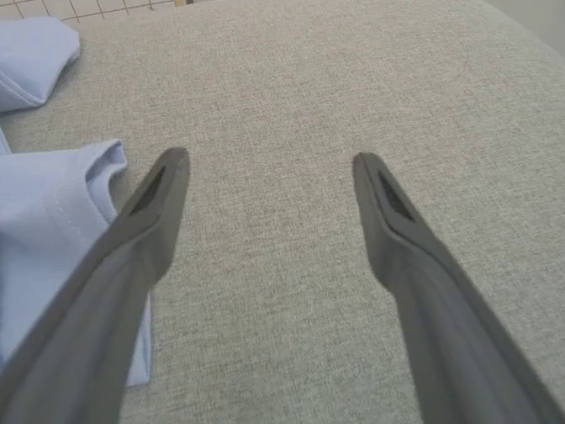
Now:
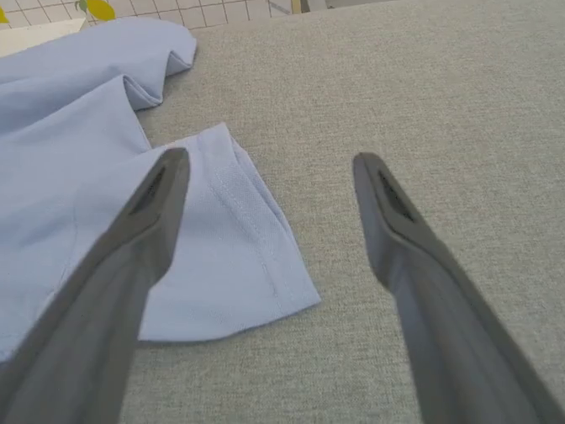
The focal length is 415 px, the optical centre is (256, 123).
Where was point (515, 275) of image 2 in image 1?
[356, 278]
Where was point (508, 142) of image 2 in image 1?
[354, 127]
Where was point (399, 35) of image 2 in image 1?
[250, 25]
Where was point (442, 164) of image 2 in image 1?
[283, 158]
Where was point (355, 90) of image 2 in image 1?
[195, 85]
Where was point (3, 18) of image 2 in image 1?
out of view
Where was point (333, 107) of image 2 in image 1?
[167, 106]
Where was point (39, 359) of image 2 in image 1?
on the gripper
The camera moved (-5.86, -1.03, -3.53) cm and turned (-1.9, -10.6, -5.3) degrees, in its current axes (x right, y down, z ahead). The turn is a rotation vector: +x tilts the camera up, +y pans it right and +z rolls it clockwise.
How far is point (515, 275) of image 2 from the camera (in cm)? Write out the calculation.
In image 1: (356, 278)
Lens distortion: small
Without the rotation = (356, 278) rotated by (1.9, 10.6, 5.3) degrees = (425, 284)
Parallax in x = 425 - 515 = -90 px
Pixels from centre = 425 - 256 = 169 px
Depth = (focal length * move right - pixels from centre * move ahead) / parallax = (415 * (-5.86) - 169 * (-3.53)) / (-90) = (-2431.9 - (-596.57)) / (-90) = -1835.33 / (-90) = 20.4 cm
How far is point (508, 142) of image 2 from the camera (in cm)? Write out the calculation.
In image 1: (354, 127)
Lens distortion: small
Without the rotation = (354, 127) rotated by (1.9, 10.6, 5.3) degrees = (439, 126)
Parallax in x = 439 - 508 = -69 px
Pixels from centre = 439 - 256 = 183 px
Depth = (focal length * move right - pixels from centre * move ahead) / parallax = (415 * (-5.86) - 183 * (-3.53)) / (-69) = (-2431.9 - (-645.99)) / (-69) = -1785.91 / (-69) = 25.9 cm
